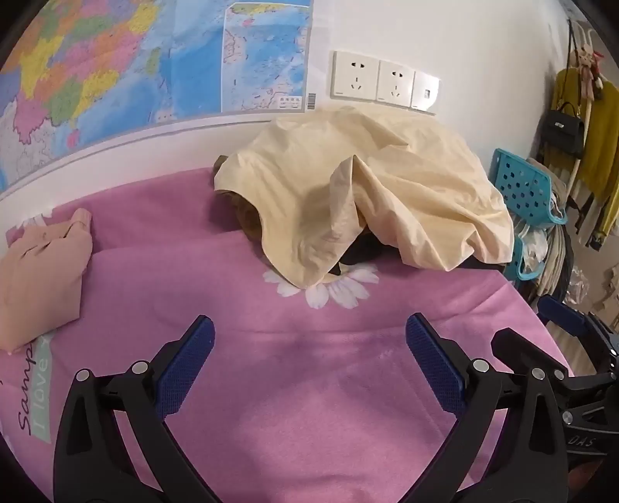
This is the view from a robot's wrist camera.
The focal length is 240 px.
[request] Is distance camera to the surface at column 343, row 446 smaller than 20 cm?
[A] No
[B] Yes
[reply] B
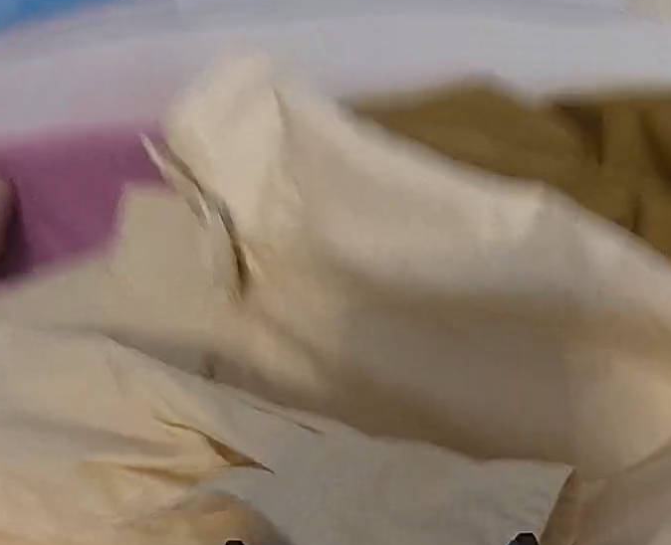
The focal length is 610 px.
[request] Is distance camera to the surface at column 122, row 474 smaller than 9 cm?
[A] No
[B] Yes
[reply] A
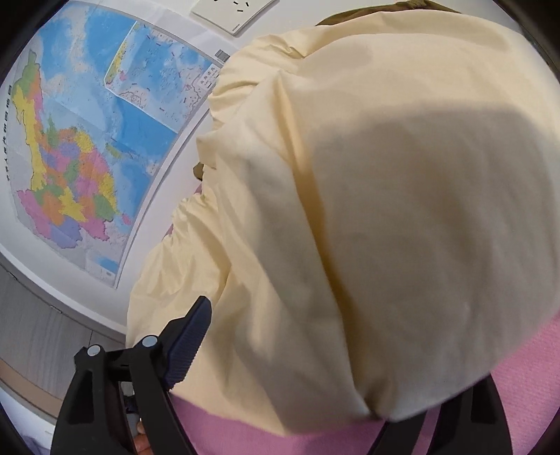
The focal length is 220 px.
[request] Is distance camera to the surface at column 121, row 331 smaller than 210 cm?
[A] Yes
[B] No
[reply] A
